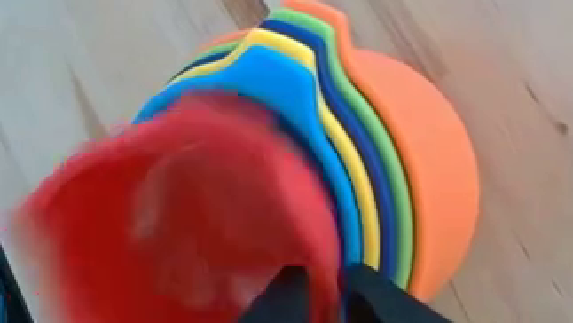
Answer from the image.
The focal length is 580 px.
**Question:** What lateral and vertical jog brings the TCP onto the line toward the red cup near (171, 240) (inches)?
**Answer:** 1.3 to the left, then 0.1 up

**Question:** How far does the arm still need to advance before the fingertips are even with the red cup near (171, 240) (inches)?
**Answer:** 0.7

